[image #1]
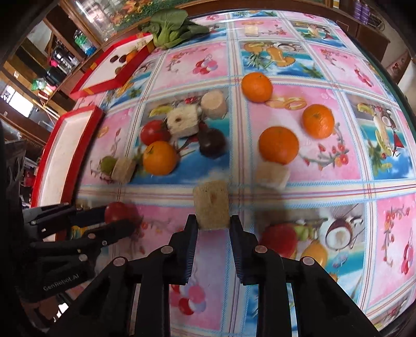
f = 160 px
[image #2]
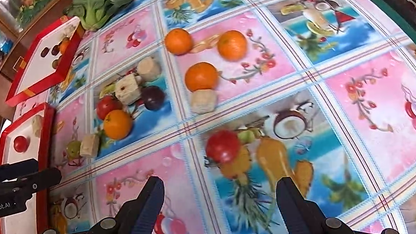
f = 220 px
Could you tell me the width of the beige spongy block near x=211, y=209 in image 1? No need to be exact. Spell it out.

Twenty-five millimetres

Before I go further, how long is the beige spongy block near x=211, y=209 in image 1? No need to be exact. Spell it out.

Thirty-six millimetres

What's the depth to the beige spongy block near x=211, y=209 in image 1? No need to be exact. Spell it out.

One hundred twelve millimetres

